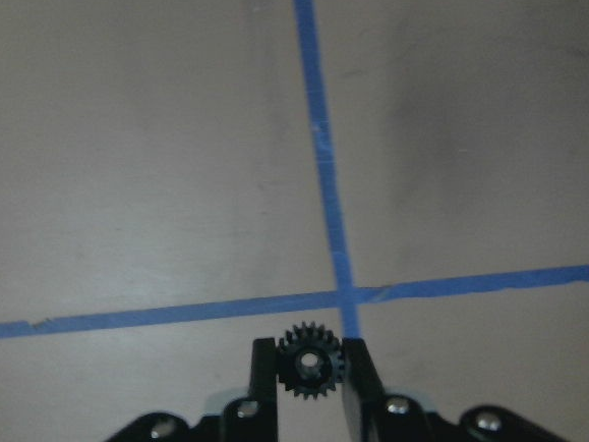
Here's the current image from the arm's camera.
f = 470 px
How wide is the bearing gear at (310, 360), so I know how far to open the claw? 2.0 cm
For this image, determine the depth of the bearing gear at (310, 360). 15.0 cm
